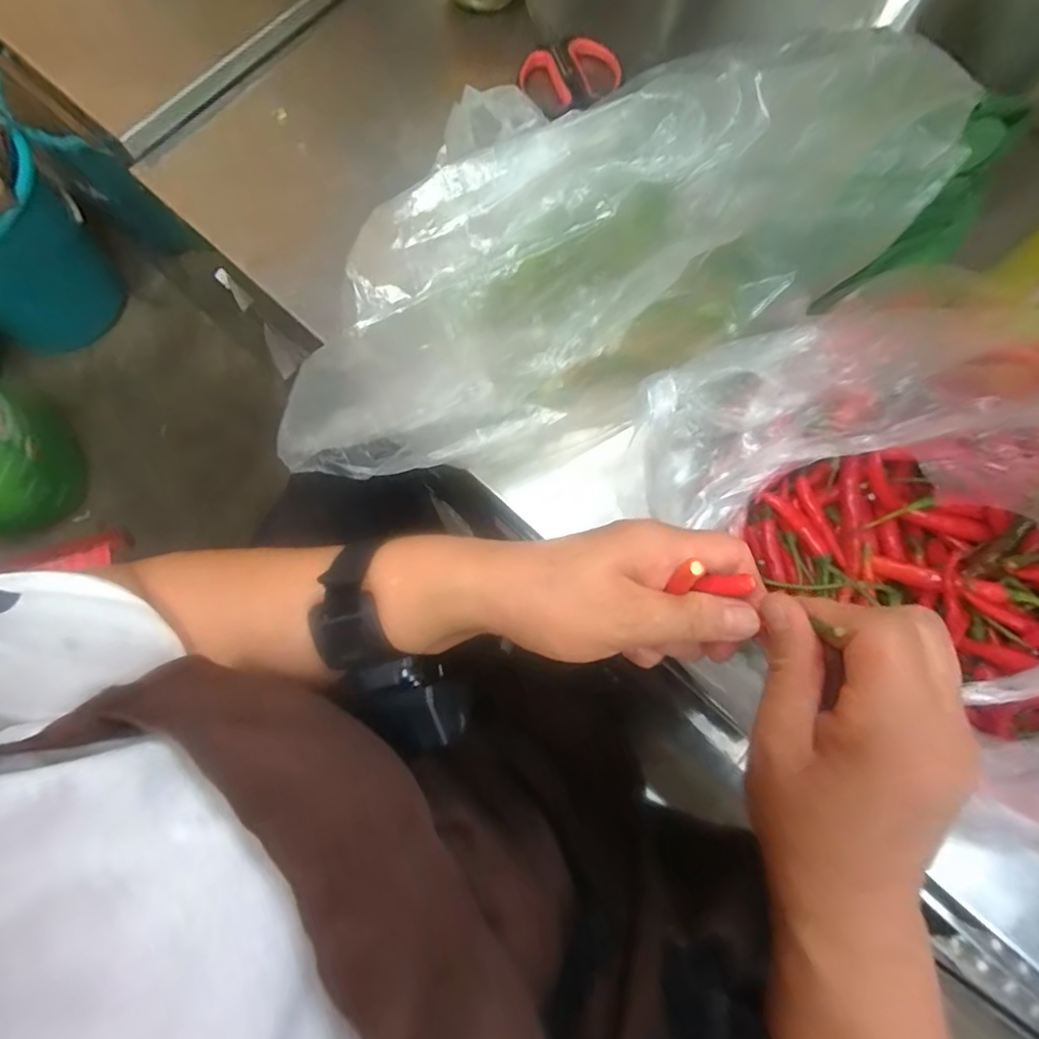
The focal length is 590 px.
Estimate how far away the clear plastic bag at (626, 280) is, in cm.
28.4
